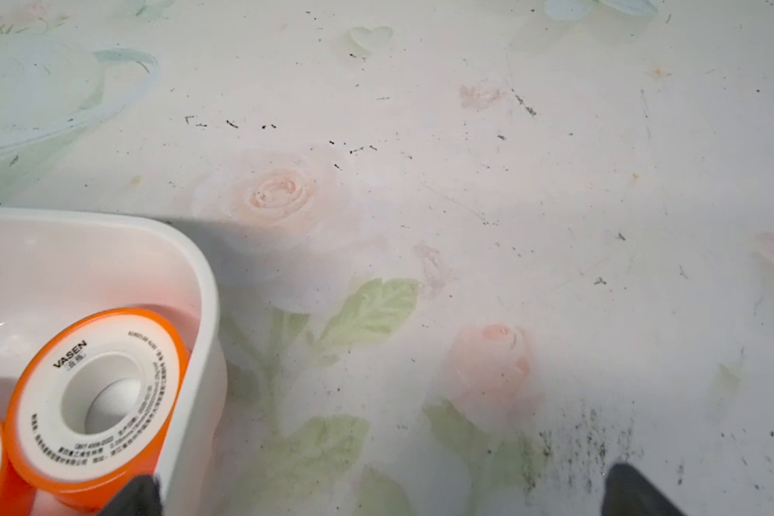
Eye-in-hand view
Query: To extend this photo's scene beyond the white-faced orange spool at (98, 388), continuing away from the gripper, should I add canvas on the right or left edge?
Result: left
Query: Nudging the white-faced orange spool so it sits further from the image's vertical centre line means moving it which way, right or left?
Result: left
